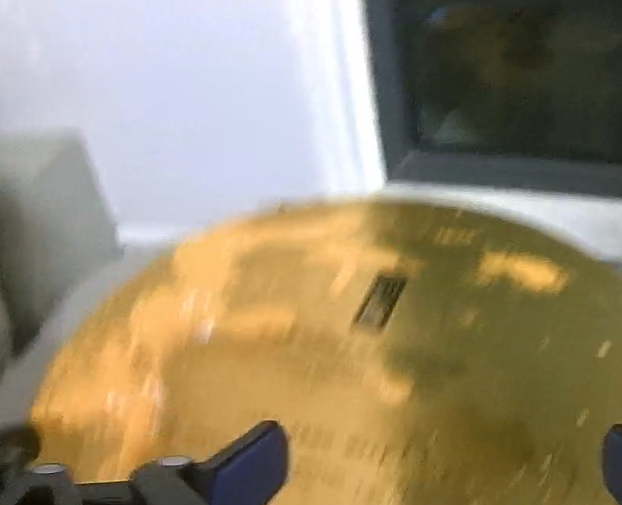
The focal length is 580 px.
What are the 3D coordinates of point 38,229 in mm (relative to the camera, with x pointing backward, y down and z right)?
(-673, -34, -342)

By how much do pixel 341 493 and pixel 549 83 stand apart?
0.479 meters

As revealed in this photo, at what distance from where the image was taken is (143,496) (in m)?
0.084

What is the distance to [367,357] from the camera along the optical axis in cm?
28.8

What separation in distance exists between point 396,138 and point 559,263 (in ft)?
1.170

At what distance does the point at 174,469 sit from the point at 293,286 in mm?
253

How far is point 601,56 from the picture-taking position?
0.505 meters

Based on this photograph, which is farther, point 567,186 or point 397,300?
point 567,186

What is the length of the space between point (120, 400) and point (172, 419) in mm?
38

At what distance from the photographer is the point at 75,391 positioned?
12.12 inches

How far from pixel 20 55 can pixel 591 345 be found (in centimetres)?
73.2

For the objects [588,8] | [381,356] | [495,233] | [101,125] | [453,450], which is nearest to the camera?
[453,450]

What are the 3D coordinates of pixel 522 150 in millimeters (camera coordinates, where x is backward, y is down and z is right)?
(-599, -114, 225)

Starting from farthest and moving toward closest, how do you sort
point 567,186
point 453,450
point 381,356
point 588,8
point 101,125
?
point 101,125 → point 567,186 → point 588,8 → point 381,356 → point 453,450

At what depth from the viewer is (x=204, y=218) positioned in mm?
675

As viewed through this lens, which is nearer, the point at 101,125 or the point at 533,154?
the point at 533,154

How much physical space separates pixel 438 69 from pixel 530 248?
319 mm

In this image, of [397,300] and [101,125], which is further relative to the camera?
[101,125]

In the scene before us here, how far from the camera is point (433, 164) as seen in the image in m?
0.635

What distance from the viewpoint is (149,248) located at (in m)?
0.592

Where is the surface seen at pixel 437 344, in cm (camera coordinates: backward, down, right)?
(-28.7, 4.6, 6.3)

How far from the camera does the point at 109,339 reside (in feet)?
1.110

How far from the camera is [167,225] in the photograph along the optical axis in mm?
710
